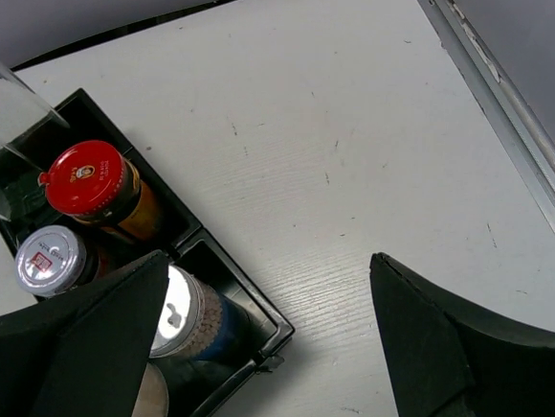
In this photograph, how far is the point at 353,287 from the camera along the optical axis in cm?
36.1

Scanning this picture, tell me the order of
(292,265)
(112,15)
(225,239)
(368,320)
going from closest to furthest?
(368,320), (292,265), (225,239), (112,15)

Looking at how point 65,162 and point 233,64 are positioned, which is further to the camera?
point 233,64

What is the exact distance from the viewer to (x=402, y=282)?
0.361 ft

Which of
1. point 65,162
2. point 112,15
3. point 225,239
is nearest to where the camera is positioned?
point 65,162

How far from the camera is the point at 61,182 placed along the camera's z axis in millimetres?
300

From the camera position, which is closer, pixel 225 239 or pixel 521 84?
pixel 225 239

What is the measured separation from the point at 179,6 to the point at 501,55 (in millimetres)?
469

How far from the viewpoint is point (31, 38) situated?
59.3cm

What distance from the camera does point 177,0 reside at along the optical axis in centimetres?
58.3

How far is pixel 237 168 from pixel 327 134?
0.366 ft

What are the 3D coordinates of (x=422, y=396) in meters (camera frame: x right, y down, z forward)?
(0.037, 0.048, 0.093)

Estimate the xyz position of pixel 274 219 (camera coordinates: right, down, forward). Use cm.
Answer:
(-0.3, 1.1, 40.6)

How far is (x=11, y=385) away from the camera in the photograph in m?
0.065

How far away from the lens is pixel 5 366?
64 mm

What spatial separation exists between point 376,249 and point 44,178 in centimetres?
30.1

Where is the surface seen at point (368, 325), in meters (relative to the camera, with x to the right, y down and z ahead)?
(0.085, 0.109, 0.344)

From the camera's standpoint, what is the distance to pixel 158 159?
467 mm

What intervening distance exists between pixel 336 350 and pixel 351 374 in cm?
2.4

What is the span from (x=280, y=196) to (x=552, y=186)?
11.17 inches

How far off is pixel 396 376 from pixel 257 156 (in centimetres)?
35.2

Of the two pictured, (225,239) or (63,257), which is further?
(225,239)

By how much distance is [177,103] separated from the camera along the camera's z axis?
19.65 inches
